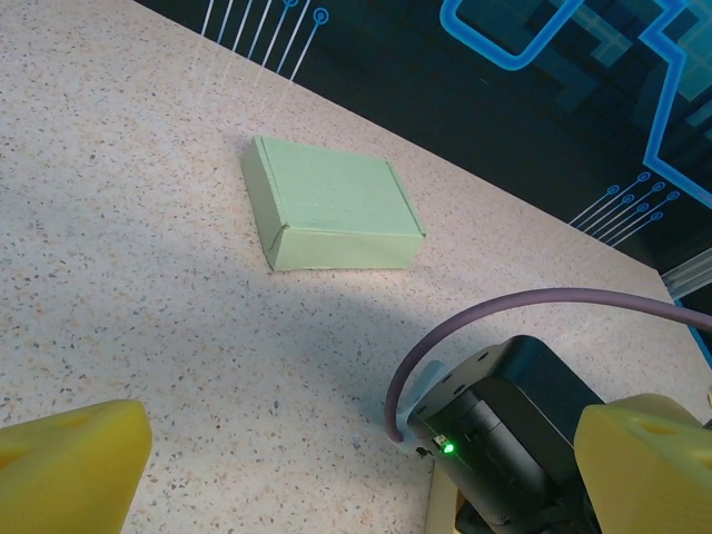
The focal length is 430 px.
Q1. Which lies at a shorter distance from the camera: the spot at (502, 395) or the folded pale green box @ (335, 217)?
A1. The spot at (502, 395) is nearer the lens.

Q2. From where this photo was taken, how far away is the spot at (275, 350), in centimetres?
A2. Roughly 31.5 centimetres from the viewpoint.

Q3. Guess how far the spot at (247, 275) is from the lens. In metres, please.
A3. Depth: 0.340 metres.

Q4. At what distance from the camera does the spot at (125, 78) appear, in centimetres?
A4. The spot at (125, 78) sits about 39.4 centimetres away.

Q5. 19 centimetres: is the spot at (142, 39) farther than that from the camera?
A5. Yes

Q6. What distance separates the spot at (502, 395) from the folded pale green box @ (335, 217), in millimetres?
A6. They're about 232 millimetres apart.

